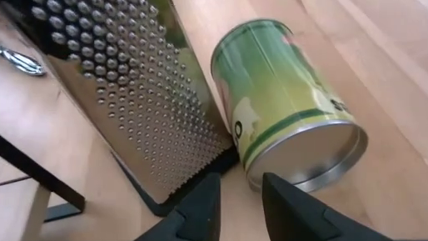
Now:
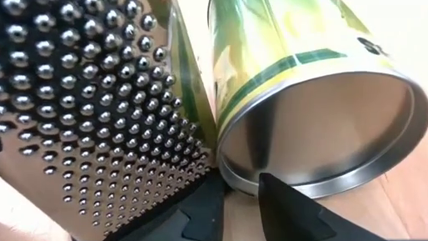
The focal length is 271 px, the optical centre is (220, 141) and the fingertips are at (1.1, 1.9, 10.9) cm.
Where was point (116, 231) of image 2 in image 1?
[174, 192]
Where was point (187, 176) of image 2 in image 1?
[211, 155]
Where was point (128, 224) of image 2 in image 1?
[180, 188]
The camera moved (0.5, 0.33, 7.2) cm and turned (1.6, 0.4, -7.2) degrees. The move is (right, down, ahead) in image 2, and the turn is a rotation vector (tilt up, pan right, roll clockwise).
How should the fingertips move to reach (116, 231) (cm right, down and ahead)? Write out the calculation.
Match in image 1: (174, 192)
Lens distortion: small
With the camera's turn undone = (174, 192) rotated by (-1.6, -0.4, 7.2) degrees = (165, 194)
Disparity in x = 165 - 116 = 49 px
Pixels from centre = 165 - 220 = -55 px
Depth = (focal length * move right - pixels from centre * move ahead) / disparity = (271 * 0.5 - (-55) * 7.2) / 49 = (135.5 - (-396)) / 49 = 531.5 / 49 = 10.8 cm
Right of the camera = (x - centre x) * depth / focal length = (116 - 220) * 10.8 / 271 = -4.1 cm
Down from the camera = (y - centre y) * depth / focal length = (231 - 141) * 10.8 / 271 = 3.6 cm
From the fingertips = (right, down, depth) - fingertips = (-4.1, 3.6, 10.8) - (1.1, 1.9, 10.9) = (-5.2, 1.7, -0.1) cm
Between the fingers? no
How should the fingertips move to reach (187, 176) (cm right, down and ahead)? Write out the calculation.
Match in image 1: (211, 155)
Lens distortion: small
With the camera's turn undone = (211, 155) rotated by (-1.6, -0.4, 7.2) degrees = (207, 161)
Disparity in x = 207 - 187 = 20 px
Pixels from centre = 207 - 220 = -13 px
Depth = (focal length * move right - pixels from centre * move ahead) / disparity = (271 * 0.5 - (-13) * 7.2) / 20 = (135.5 - (-93.6)) / 20 = 229.1 / 20 = 11.5 cm
Right of the camera = (x - centre x) * depth / focal length = (187 - 220) * 11.5 / 271 = -1.4 cm
Down from the camera = (y - centre y) * depth / focal length = (176 - 141) * 11.5 / 271 = 1.5 cm
From the fingertips = (right, down, depth) - fingertips = (-1.4, 1.5, 11.5) - (1.1, 1.9, 10.9) = (-2.5, -0.4, 0.6) cm
Between the fingers? maybe
